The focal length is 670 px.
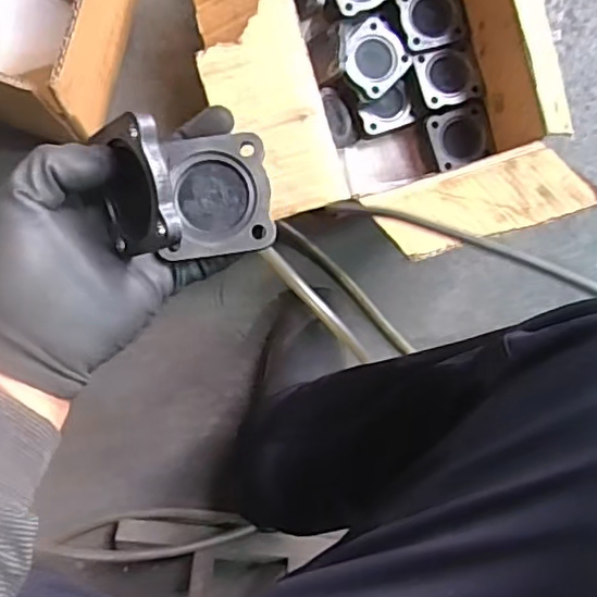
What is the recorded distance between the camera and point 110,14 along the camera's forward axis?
0.64m

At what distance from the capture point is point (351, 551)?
1.286 ft

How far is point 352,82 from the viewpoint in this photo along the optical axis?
738 millimetres

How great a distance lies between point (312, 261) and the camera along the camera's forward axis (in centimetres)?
78.3

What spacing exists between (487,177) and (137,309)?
0.40 m

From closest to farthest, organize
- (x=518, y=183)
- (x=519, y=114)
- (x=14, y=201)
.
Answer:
(x=14, y=201) → (x=518, y=183) → (x=519, y=114)

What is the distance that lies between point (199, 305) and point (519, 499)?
47.6 cm

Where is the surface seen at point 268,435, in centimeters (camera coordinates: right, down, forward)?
(-2.9, 13.1, 64.3)

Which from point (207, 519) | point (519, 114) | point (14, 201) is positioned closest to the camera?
point (14, 201)

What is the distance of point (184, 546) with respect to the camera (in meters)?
0.75

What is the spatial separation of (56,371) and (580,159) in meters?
0.69

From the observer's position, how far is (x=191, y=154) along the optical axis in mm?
391

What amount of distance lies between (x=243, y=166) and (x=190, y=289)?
38.7 cm

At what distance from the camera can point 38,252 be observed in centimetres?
33.5

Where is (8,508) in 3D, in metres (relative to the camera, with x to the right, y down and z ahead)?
(-0.135, 0.097, 0.313)

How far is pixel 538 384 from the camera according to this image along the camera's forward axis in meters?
0.38

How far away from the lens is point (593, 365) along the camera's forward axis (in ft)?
1.17

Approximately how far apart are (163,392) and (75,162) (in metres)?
0.45

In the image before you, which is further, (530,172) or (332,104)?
(332,104)

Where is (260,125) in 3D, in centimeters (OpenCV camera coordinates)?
(-3.5, -16.2, 62.9)

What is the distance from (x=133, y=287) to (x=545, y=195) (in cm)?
40.1

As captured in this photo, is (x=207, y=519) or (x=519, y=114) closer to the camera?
(x=519, y=114)

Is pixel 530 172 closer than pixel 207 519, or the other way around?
pixel 530 172
